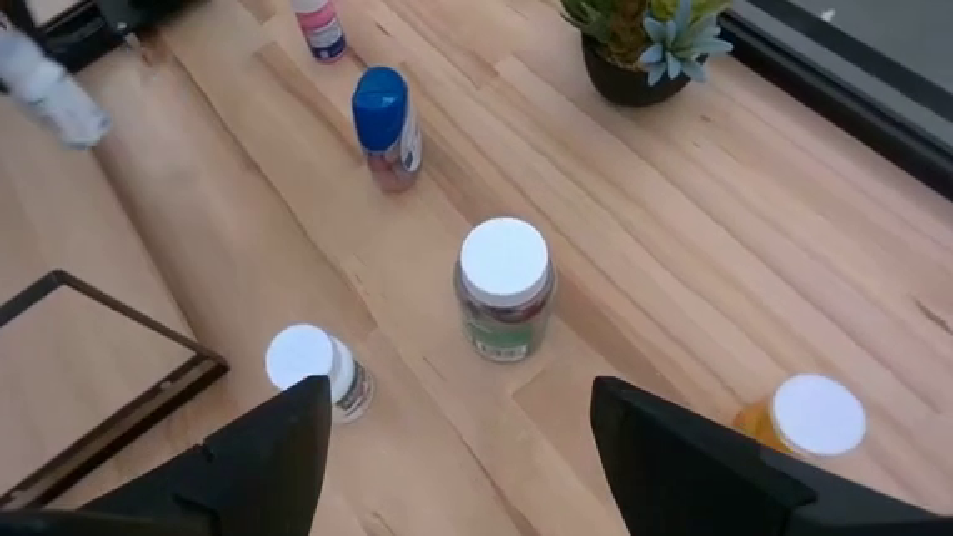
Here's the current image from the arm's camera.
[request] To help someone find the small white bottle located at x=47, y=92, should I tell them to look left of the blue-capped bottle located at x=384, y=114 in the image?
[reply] Yes
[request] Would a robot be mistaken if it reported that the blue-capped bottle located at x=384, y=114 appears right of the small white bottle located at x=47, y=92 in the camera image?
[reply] No
